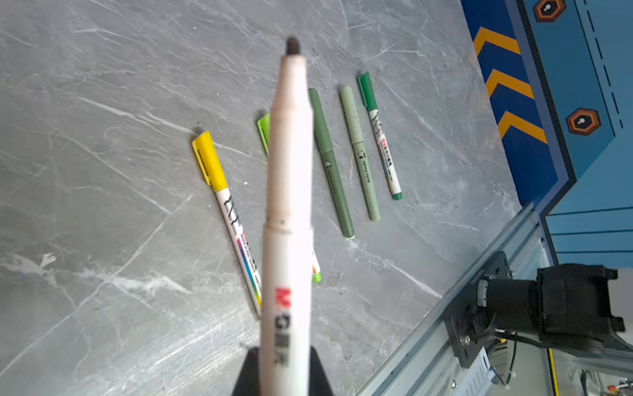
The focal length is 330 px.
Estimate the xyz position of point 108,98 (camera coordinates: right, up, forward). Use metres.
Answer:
(-0.135, 0.061, 0.199)

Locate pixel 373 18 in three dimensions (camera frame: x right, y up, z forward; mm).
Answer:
(71, 217, 423)

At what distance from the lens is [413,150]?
441 millimetres

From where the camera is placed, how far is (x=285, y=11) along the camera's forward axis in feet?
1.040

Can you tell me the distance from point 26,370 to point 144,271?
7.0cm

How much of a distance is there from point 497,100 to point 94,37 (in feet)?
2.340

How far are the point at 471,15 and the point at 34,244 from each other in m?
0.782

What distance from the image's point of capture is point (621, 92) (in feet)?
1.927

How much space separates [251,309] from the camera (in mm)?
252

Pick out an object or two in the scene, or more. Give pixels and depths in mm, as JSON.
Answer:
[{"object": "white-barrelled pen", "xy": [288, 194], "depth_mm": 62}]

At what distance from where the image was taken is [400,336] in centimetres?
37.1

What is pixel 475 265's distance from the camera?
510 millimetres

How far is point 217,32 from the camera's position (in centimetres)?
26.1

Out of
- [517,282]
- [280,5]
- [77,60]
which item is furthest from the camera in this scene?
[517,282]

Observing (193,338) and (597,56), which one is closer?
(193,338)

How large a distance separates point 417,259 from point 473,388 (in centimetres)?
17.7

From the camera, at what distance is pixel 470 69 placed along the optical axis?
60.6 cm

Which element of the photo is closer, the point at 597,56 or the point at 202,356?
the point at 202,356
